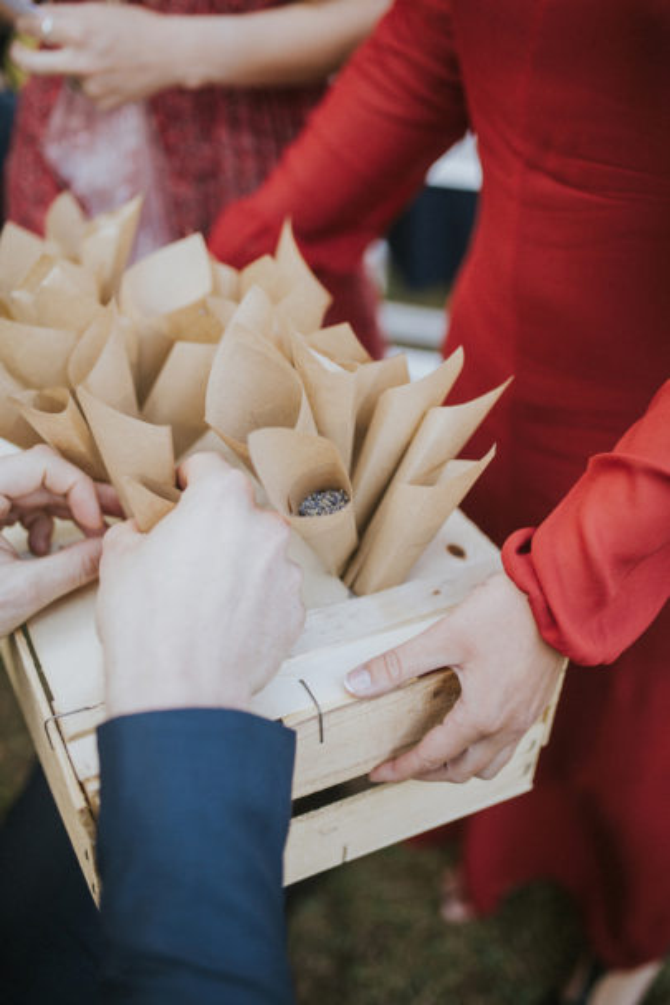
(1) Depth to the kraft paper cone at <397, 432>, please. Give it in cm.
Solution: Approximately 76 cm
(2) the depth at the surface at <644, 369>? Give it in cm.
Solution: Approximately 92 cm
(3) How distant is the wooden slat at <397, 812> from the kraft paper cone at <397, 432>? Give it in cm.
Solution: Approximately 28 cm
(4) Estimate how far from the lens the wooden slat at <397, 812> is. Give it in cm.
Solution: Approximately 82 cm
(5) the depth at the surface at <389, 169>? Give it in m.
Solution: Approximately 1.07 m
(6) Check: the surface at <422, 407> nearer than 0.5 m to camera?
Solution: No
